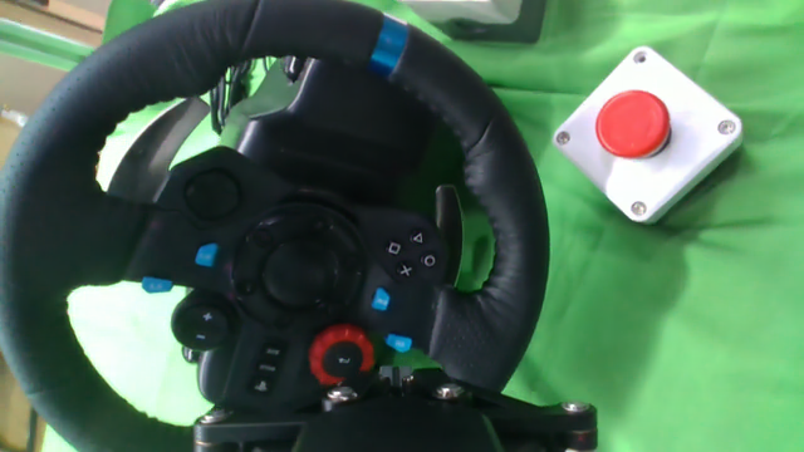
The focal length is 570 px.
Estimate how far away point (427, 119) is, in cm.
35.4
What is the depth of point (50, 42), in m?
0.529
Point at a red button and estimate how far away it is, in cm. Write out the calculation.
Position in the image: (647, 134)
Edge pixels: (633, 91), (633, 158)
Span in the image = 158 - 91 = 67 px
Physical span: about 3.4 cm
Distance = focal length * physical span / span in the image = 570 * 3.4 / 67 = 28.9 cm
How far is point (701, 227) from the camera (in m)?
0.349
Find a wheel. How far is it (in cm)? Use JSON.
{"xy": [491, 176], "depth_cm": 29.9}
